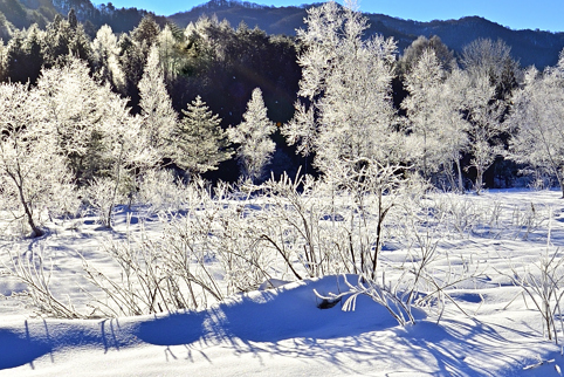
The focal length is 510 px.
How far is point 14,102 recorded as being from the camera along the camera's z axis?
35.0ft

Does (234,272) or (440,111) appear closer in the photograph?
(234,272)

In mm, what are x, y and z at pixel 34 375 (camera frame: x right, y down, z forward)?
(-1033, 767, 2115)

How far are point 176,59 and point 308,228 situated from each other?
36.3 m

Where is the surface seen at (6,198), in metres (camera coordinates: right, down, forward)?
(-6.13, 0.25, 10.67)

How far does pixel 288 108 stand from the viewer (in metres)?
40.7

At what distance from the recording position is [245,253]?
3868 millimetres

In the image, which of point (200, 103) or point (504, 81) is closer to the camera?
point (200, 103)

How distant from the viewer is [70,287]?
15.6 feet

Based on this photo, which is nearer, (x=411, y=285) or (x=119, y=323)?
(x=119, y=323)

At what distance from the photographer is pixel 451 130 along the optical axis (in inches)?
1144

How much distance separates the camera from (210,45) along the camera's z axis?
39.6m

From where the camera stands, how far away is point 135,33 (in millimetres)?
40723

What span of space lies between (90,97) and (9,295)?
1805 centimetres

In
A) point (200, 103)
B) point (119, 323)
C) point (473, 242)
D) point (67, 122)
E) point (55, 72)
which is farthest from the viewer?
point (200, 103)

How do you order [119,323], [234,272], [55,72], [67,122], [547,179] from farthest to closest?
1. [547,179]
2. [55,72]
3. [67,122]
4. [234,272]
5. [119,323]

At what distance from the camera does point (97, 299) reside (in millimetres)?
3711

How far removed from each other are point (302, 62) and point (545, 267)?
17426 millimetres

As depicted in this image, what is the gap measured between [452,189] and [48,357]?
85.7 feet

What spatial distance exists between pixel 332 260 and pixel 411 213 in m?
0.68

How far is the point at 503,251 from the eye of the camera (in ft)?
25.2

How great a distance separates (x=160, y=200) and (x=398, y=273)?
5727mm

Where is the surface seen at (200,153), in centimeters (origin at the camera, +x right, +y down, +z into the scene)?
(-411, -176, 2510)
